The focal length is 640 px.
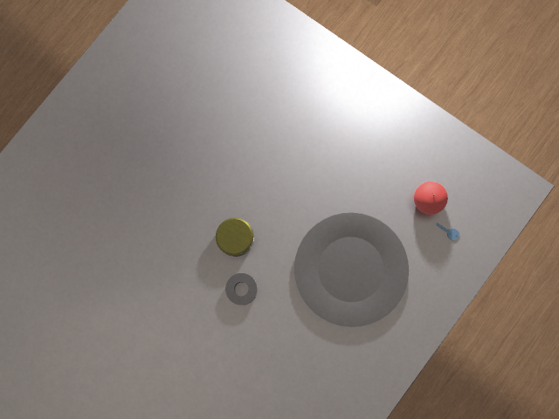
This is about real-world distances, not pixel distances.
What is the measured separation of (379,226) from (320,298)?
0.208m

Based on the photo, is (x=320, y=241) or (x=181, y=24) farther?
(x=181, y=24)

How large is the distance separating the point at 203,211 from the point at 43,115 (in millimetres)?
459

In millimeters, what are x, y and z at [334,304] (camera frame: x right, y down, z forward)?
(121, 210, 1421)

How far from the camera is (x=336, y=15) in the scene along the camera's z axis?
239.1 cm

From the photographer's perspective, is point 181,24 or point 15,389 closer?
point 15,389

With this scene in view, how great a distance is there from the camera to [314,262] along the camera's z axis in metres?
1.440

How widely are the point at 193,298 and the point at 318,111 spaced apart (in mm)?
521

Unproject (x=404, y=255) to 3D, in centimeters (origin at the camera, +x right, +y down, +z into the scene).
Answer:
(27.8, 10.2, 142.4)

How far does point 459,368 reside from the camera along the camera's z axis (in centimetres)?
215.7

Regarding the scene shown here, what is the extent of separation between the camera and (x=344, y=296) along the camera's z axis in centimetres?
142.7

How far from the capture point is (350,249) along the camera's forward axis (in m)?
1.444

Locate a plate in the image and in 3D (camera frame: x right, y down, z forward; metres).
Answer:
[351,270], at (0.161, 0.136, 1.436)

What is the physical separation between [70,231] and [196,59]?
1.656ft

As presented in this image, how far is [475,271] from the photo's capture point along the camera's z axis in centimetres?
142.6

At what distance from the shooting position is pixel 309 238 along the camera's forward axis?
144.3 centimetres

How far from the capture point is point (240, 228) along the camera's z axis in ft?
4.703
